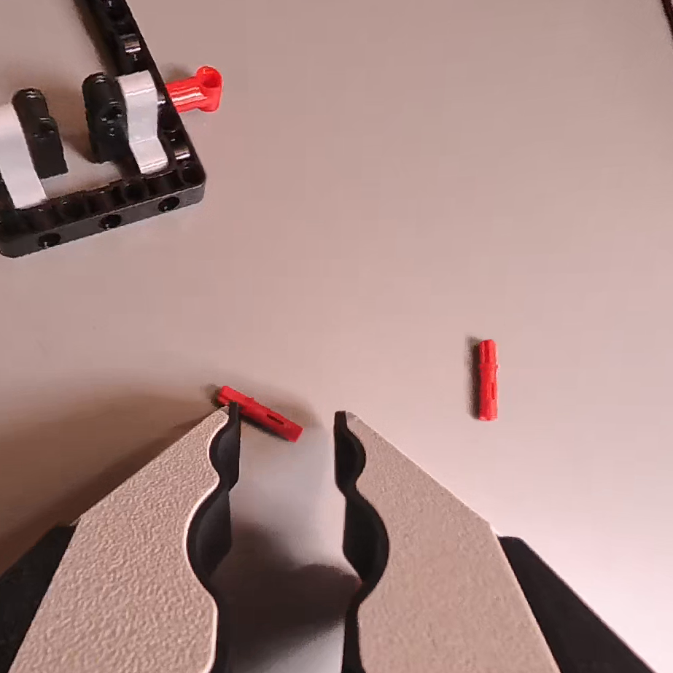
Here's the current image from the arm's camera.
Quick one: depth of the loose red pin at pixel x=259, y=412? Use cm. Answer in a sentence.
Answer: The distance between the lens and the loose red pin at pixel x=259, y=412 is 15.3cm.
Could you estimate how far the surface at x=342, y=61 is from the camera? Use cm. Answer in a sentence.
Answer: Looking through the camera, the surface at x=342, y=61 is about 20.4cm away.
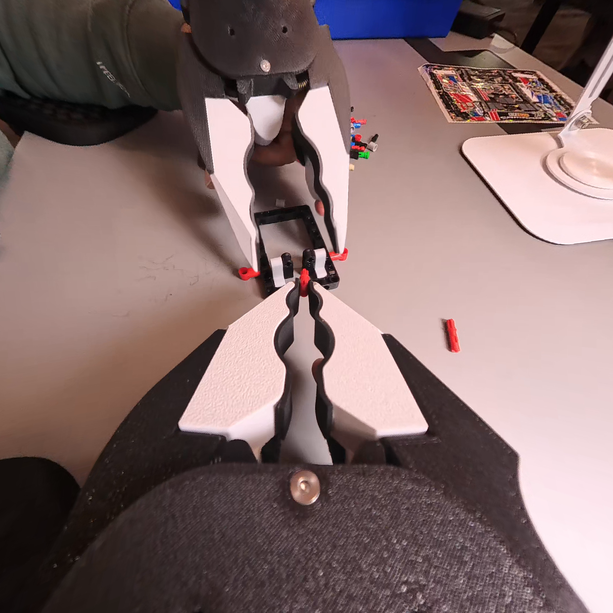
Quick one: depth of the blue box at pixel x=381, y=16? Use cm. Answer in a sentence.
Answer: The distance between the lens and the blue box at pixel x=381, y=16 is 43.9cm.
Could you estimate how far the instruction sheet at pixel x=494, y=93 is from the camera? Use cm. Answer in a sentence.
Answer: Looking through the camera, the instruction sheet at pixel x=494, y=93 is about 37.3cm away.
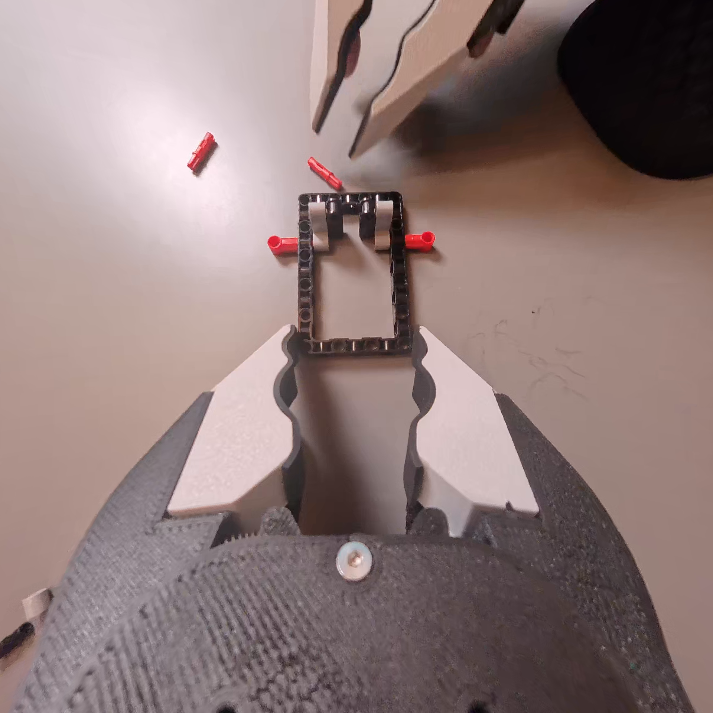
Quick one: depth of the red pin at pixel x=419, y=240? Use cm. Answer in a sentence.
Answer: The distance between the lens and the red pin at pixel x=419, y=240 is 15.8cm.
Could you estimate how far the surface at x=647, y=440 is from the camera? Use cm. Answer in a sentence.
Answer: Looking through the camera, the surface at x=647, y=440 is about 14.8cm away.
